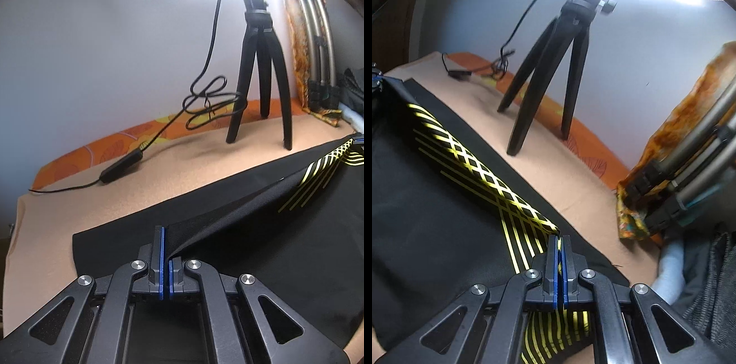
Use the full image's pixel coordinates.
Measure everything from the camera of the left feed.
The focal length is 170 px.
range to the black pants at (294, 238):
0.118 m
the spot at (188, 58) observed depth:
0.232 m
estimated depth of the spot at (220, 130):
0.237 m
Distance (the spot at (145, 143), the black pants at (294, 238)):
0.232 m
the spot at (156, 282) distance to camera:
0.070 m
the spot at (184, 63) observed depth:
0.237 m
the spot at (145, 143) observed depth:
0.258 m
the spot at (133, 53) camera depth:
0.211 m
